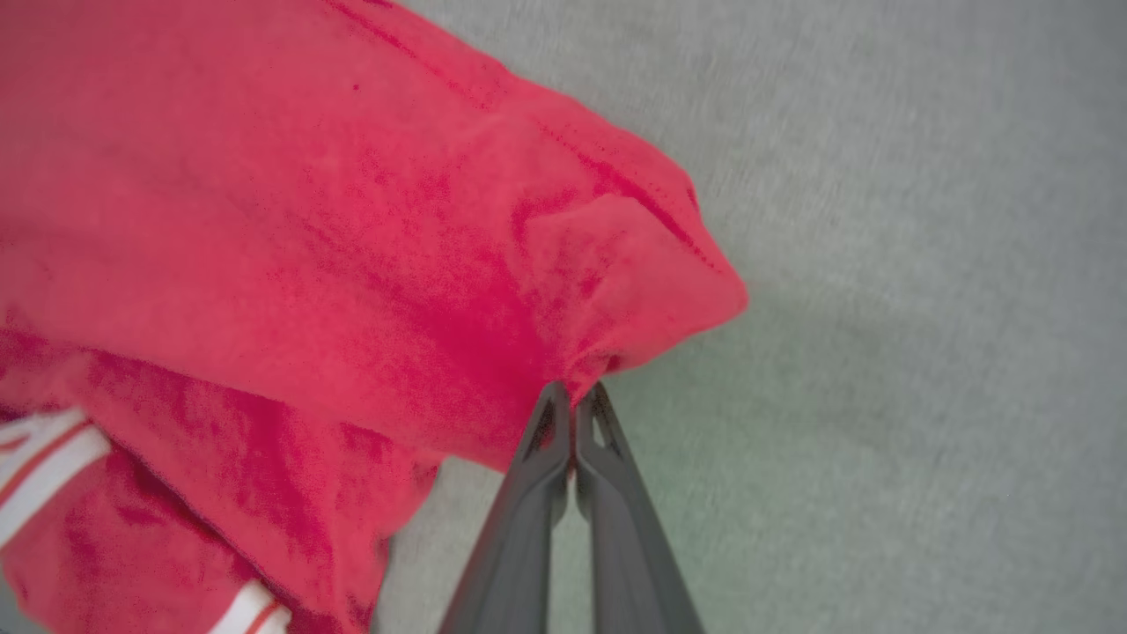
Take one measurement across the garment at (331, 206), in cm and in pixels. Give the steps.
Physical size: about 19.3 cm
Edge pixels: (114, 485), (460, 42)
Size in the image = sqrt((460 - 114)^2 + (485 - 42)^2) = 562 px
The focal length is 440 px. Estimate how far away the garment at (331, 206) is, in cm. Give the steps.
Distance from the camera = focal length * physical size / size in the image = 440 * 19.3 / 562 = 15.1 cm
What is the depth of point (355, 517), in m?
0.148
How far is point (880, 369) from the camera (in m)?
0.157
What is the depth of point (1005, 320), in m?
0.159
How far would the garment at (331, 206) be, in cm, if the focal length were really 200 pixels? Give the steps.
Distance from the camera = focal length * physical size / size in the image = 200 * 19.3 / 562 = 6.9 cm
